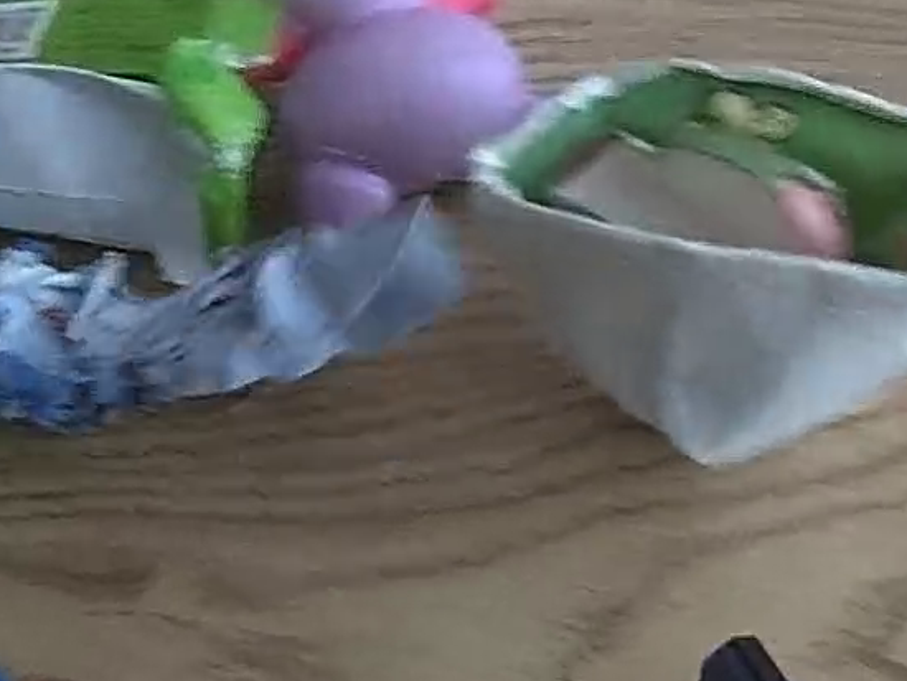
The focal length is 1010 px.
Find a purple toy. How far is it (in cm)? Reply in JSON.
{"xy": [396, 91], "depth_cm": 19.6}
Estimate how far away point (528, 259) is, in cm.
14.8
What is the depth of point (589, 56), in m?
0.239
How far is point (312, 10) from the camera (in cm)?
20.1
